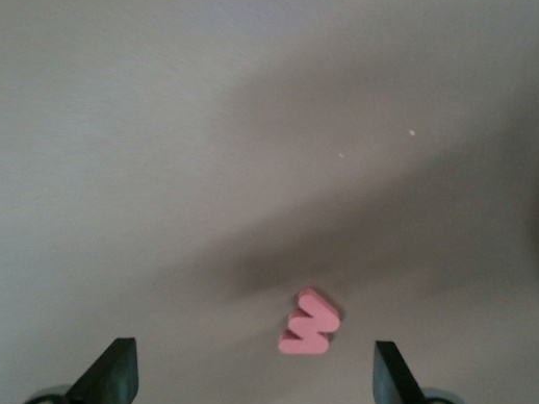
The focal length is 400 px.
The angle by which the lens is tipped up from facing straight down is 16 deg.
